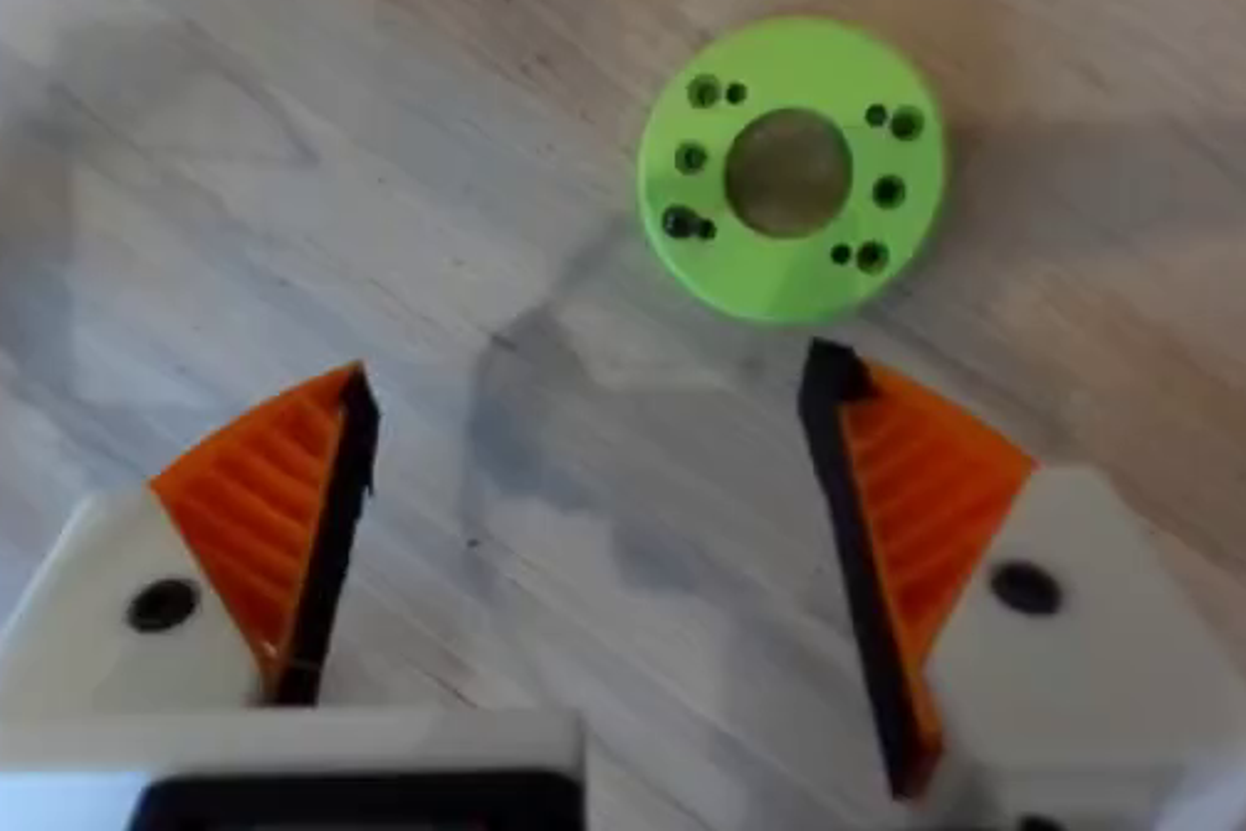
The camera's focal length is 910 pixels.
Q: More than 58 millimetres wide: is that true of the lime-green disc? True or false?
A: true
